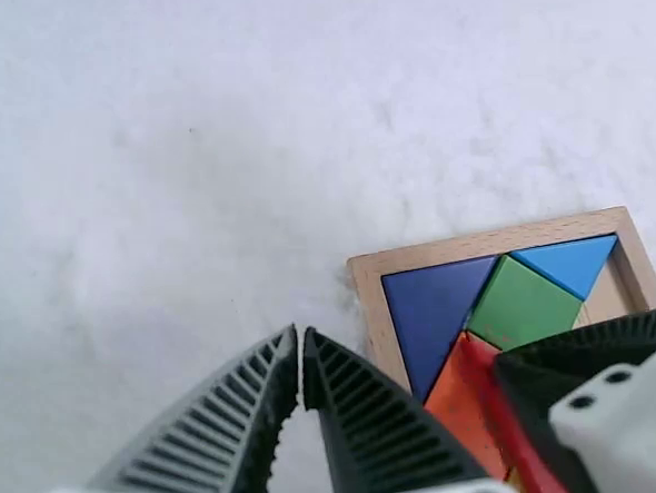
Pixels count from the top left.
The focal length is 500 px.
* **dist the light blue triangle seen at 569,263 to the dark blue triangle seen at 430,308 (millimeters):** 60
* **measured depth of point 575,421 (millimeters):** 99
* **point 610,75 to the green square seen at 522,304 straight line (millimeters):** 133
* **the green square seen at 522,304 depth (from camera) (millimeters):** 187
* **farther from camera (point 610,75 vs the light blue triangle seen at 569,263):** point 610,75
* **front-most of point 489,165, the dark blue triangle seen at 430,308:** dark blue triangle seen at 430,308
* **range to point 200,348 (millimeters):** 175
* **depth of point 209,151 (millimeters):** 202
